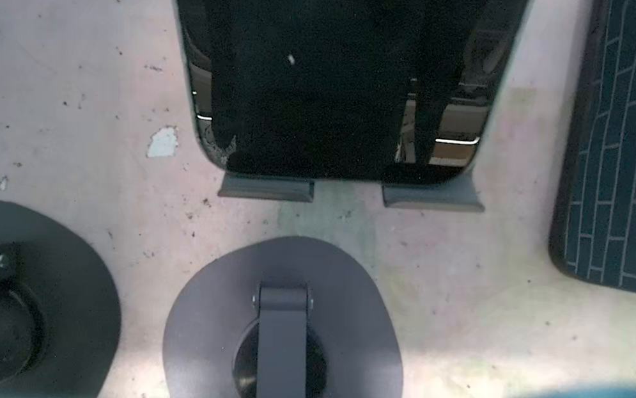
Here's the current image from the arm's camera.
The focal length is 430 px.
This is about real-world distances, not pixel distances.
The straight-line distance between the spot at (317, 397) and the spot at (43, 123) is 13.5 cm.
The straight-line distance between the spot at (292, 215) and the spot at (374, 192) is 3.1 cm.
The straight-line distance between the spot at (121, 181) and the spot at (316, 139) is 8.6 cm.
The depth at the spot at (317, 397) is 15.2 cm.
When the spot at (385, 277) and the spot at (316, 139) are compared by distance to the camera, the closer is the spot at (316, 139).
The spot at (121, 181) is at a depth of 15.3 cm.
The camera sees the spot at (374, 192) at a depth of 15.7 cm.
